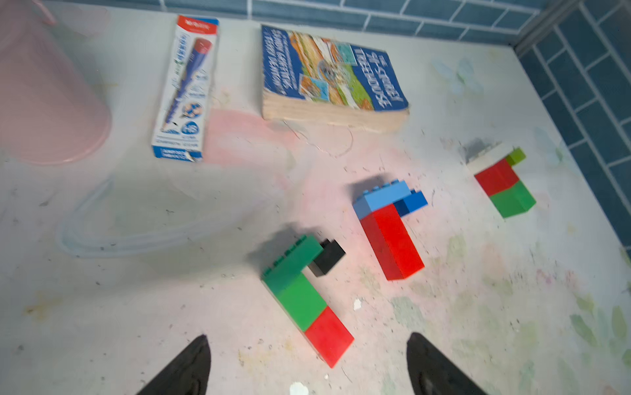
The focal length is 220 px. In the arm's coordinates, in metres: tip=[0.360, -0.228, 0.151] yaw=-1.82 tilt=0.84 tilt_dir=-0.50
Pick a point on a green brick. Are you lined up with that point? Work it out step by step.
Green brick: at (303, 303)
Where the gripper would land if lowered straight down: (270, 313)
Gap right in the image ≈ 0.026 m
Gap up in the image ≈ 0.009 m
Image right, in the arm's axes = (cos(yaw), sin(yaw)) = (cos(-1.82), sin(-1.82)) = (-0.247, -0.969)
Image up, in the arm's axes = (-sin(yaw), cos(yaw)) = (0.969, -0.247)
Move = gap right · image right + gap up · image up = 0.026 · (-0.247, -0.969) + 0.009 · (0.969, -0.247) = (0.002, -0.027) m
Target = tip + move = (0.360, -0.228) + (0.002, -0.027) = (0.362, -0.255) m
Distance to move = √(0.002² + (-0.027)²) = 0.027 m
Lined up (within 0.02 m)? 0.027 ≥ 0.02, so no
